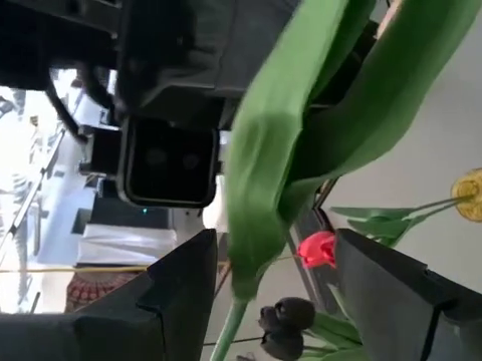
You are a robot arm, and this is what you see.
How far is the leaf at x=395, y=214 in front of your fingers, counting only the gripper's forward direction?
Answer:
23.6 cm.
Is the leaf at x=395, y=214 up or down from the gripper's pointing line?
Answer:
Down.
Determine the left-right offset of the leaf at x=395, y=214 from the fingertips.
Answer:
Right by 14.8 cm.
